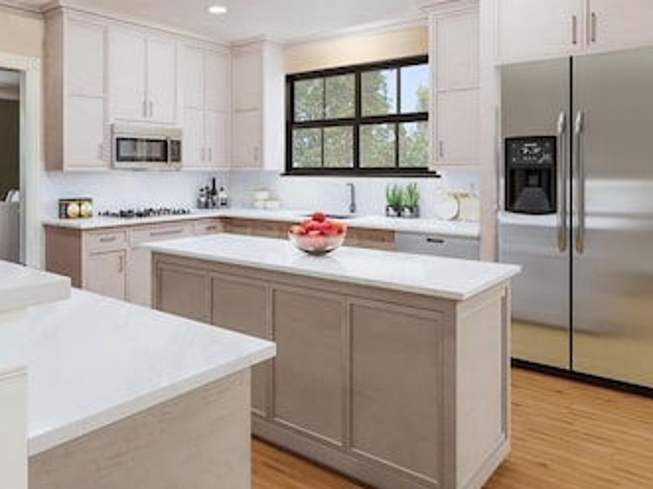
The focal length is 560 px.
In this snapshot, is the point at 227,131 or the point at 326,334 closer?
the point at 326,334

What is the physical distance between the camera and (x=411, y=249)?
4.31 meters

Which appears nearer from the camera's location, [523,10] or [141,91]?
[523,10]

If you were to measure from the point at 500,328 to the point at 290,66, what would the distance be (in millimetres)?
3972

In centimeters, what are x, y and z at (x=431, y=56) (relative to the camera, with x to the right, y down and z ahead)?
(80, -149, 439)

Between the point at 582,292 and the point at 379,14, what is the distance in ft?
9.00

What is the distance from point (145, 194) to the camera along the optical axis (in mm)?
5297

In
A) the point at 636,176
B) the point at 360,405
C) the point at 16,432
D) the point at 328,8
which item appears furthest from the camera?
the point at 328,8

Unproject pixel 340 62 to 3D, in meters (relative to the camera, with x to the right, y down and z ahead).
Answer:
(0.12, -1.80, 5.40)

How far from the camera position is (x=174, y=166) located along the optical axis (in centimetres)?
512

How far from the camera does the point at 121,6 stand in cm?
422

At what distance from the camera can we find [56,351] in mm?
1181

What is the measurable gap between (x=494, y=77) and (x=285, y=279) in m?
2.17

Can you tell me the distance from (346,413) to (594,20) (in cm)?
268

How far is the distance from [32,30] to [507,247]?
3.97m

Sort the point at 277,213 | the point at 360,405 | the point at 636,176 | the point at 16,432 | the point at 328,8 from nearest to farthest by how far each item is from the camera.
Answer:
the point at 16,432 → the point at 360,405 → the point at 636,176 → the point at 328,8 → the point at 277,213

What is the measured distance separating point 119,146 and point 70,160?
0.46 meters

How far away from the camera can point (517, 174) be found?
374 cm

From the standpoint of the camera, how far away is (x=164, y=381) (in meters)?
1.05

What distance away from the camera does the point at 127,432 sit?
1.08 metres

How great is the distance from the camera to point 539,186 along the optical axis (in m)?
3.67

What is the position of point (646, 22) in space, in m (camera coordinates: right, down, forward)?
(1.77, -1.26, 3.26)

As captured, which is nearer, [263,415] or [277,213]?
[263,415]
